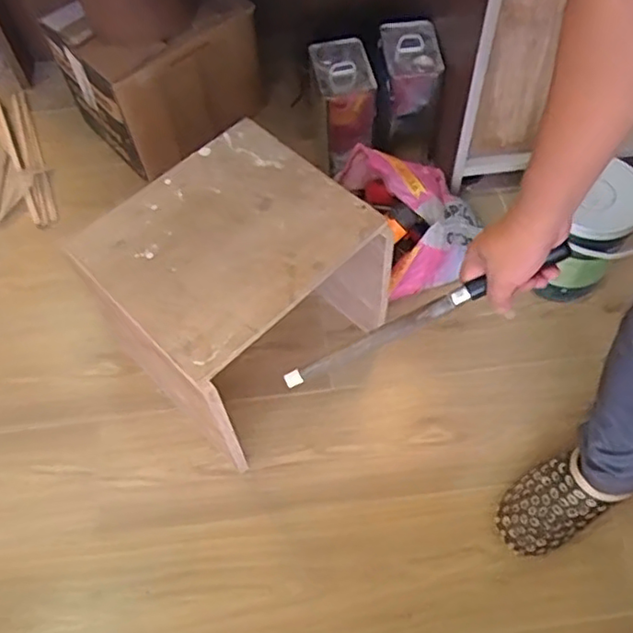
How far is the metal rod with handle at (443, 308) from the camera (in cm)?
67.1
